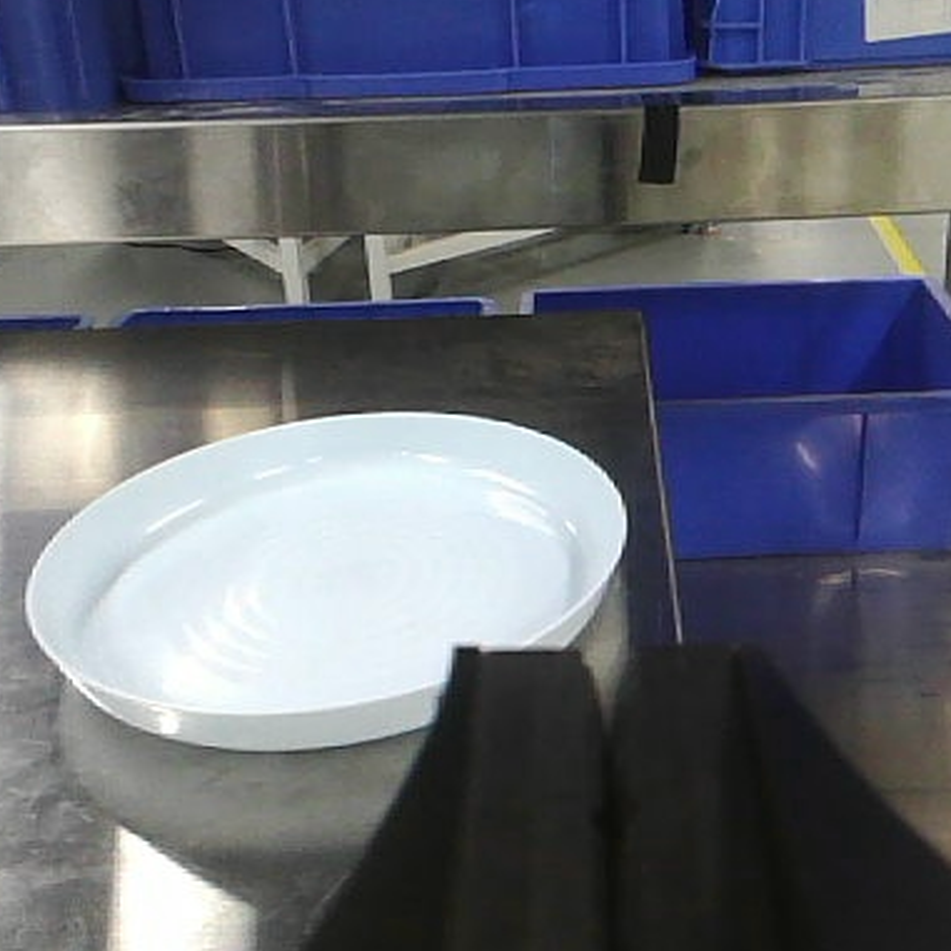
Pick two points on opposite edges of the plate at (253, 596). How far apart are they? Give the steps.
Real size ≈ 17.5 cm
Edges: (37, 640), (625, 522)
Size in pixels = √((625 - 37)² + (640 - 522)²) = 600 px
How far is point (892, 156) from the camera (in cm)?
59.3
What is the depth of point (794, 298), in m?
1.403
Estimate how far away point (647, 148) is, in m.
0.594
